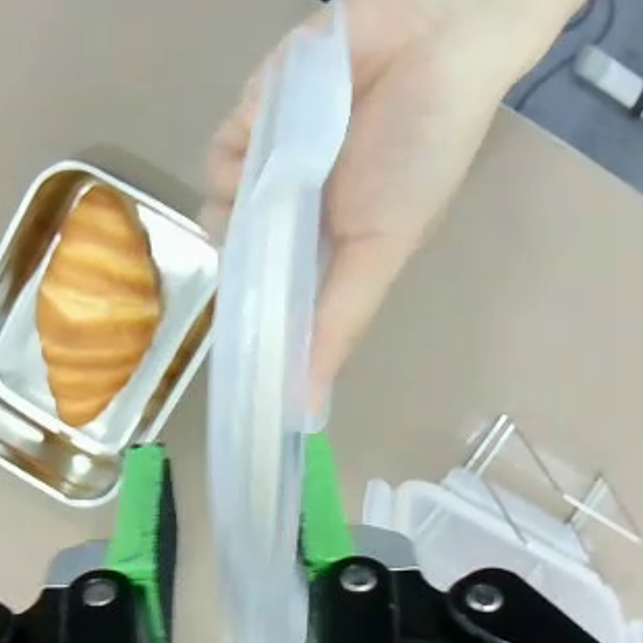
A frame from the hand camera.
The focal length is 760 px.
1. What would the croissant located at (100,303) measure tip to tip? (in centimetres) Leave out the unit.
12.9
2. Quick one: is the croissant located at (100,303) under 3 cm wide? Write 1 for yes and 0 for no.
0
